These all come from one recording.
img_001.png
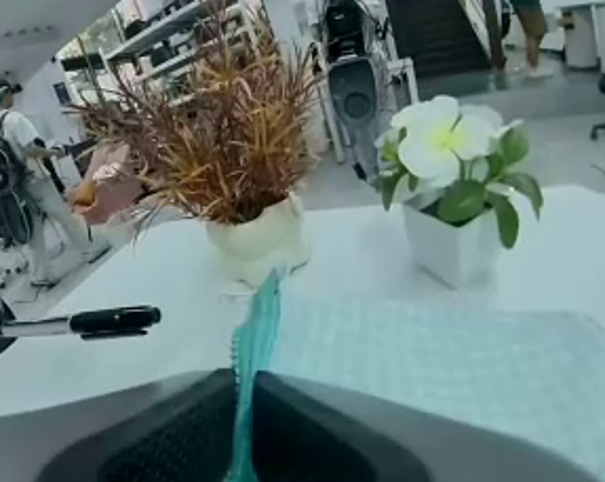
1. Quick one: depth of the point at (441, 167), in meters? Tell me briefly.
Depth: 0.20 meters.
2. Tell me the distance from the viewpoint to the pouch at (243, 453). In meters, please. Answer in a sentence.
I'd say 0.10 meters.
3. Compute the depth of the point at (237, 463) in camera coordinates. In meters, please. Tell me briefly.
Looks like 0.10 meters.
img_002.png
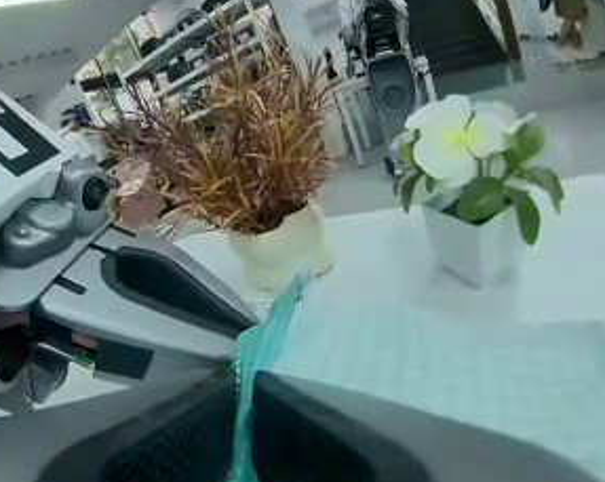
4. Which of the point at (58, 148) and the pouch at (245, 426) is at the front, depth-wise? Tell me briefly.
The pouch at (245, 426), by the look of it.
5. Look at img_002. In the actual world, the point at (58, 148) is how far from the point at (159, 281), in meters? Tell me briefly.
About 0.09 meters.
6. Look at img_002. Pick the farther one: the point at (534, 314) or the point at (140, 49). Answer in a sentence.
That would be the point at (140, 49).
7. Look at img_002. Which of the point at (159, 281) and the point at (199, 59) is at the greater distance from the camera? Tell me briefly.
The point at (199, 59), I'd say.
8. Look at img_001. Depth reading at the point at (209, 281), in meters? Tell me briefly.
Around 0.36 meters.
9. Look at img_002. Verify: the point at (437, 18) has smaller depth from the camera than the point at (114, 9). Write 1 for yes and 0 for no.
0
